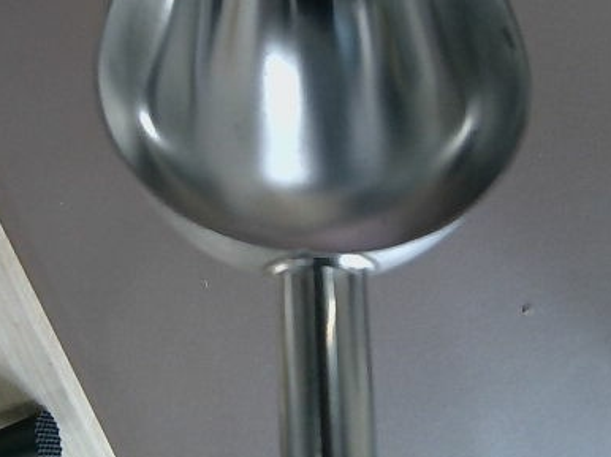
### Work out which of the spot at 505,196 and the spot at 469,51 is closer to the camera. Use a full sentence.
Of the spot at 505,196 and the spot at 469,51, the camera is closer to the spot at 469,51.

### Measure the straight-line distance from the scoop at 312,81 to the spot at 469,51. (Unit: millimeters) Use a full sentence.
The actual distance between the scoop at 312,81 and the spot at 469,51 is close to 33 millimetres.

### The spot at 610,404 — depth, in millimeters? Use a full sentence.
The depth at the spot at 610,404 is 497 millimetres.

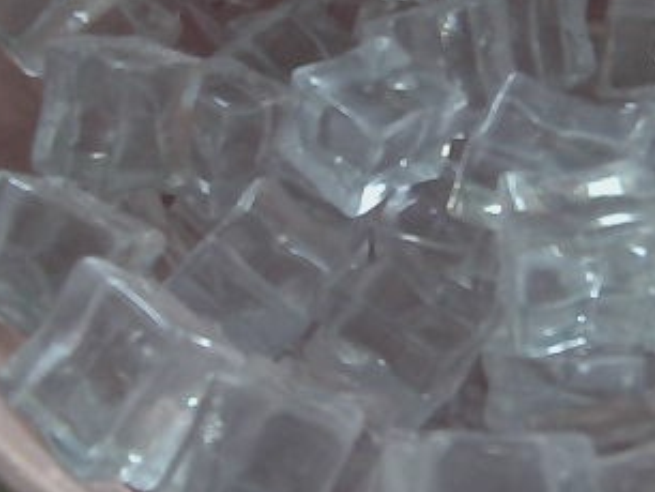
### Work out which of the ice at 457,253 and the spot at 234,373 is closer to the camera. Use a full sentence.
Of the ice at 457,253 and the spot at 234,373, the camera is closer to the spot at 234,373.

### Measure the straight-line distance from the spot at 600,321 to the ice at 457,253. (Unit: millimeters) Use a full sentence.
The actual distance between the spot at 600,321 and the ice at 457,253 is close to 32 millimetres.

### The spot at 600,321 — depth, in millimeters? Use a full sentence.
The depth at the spot at 600,321 is 165 millimetres.

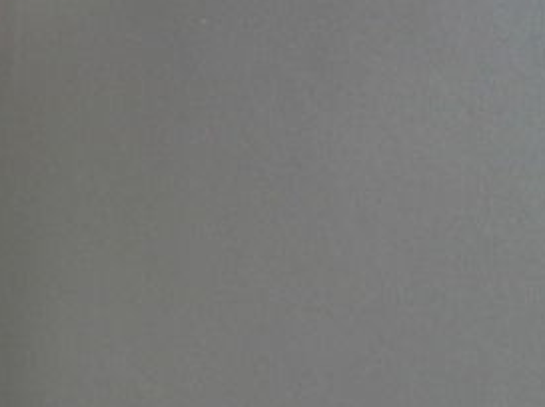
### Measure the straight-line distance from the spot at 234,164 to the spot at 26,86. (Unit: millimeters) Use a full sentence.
The actual distance between the spot at 234,164 and the spot at 26,86 is close to 81 millimetres.

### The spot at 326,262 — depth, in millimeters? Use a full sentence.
The depth at the spot at 326,262 is 348 millimetres.

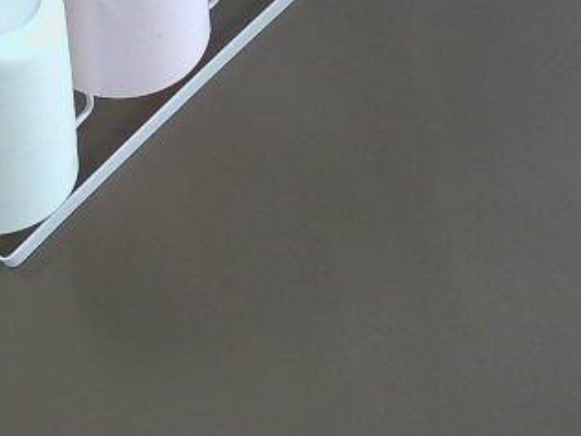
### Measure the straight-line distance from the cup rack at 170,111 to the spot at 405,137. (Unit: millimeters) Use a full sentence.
The actual distance between the cup rack at 170,111 and the spot at 405,137 is close to 103 millimetres.

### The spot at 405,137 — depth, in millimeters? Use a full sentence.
The depth at the spot at 405,137 is 382 millimetres.

